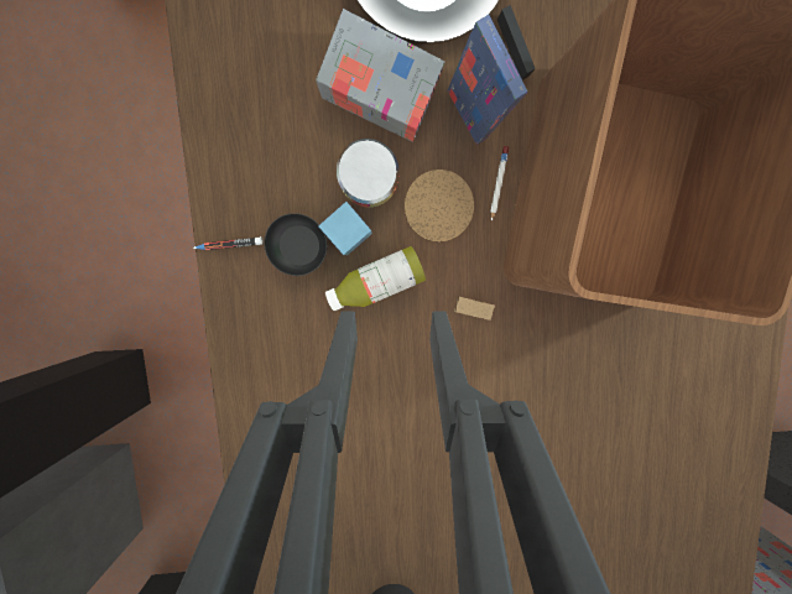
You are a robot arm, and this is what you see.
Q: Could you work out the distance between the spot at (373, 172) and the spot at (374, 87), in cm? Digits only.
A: 10
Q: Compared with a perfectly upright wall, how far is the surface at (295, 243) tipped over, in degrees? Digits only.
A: 90
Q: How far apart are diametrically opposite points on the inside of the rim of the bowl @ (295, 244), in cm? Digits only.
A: 8
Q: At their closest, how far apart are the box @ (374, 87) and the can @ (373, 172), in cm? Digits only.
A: 3
